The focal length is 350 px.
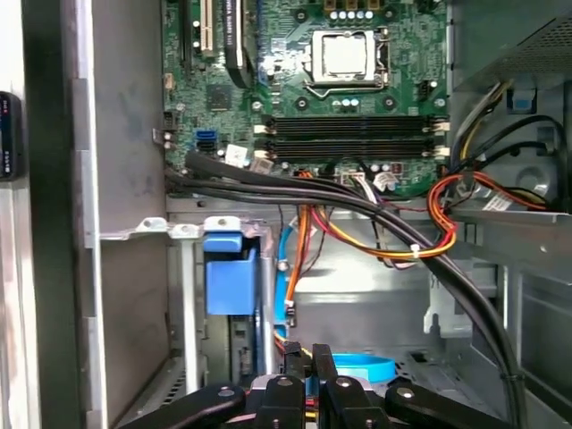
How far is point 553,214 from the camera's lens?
17.7 cm

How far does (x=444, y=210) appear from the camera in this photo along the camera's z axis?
29.3cm

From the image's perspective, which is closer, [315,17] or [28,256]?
[315,17]

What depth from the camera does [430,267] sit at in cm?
23.5

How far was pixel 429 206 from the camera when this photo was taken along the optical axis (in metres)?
0.28

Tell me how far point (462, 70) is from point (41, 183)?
316mm

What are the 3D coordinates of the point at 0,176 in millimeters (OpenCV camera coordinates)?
(-261, -39, 319)

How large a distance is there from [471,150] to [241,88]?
205 millimetres

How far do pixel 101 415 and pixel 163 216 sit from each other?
0.586ft

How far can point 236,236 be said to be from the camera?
171 millimetres

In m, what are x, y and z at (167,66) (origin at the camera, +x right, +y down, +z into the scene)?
(-0.105, -0.134, 0.309)

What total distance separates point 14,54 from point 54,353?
0.31m

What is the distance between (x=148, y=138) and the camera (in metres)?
0.28

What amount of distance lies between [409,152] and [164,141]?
212 mm

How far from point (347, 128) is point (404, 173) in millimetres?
64

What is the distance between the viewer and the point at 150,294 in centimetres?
28.5

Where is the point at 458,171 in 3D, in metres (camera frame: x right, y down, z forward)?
(0.142, -0.040, 0.292)

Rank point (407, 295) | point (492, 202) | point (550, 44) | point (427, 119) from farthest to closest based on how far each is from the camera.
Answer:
point (407, 295) > point (427, 119) > point (492, 202) > point (550, 44)

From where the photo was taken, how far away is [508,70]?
0.869 ft

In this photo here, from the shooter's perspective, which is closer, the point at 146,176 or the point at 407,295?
the point at 146,176

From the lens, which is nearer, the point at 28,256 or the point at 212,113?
the point at 212,113

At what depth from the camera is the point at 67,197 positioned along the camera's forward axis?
6.09 inches

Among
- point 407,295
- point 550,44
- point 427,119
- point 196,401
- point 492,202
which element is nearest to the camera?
point 196,401
